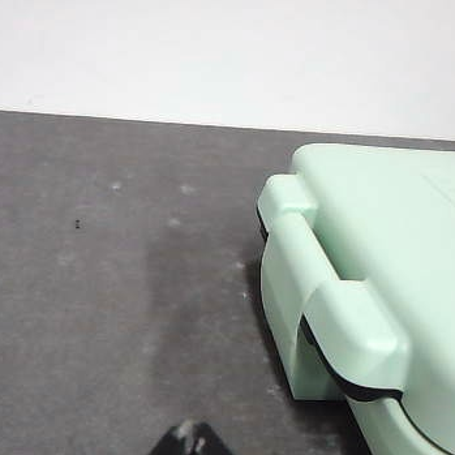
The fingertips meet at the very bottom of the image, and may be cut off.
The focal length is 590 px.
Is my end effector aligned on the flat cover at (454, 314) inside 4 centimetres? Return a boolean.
false
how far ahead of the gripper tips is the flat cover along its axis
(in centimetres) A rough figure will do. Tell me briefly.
About 11 centimetres along the axis.
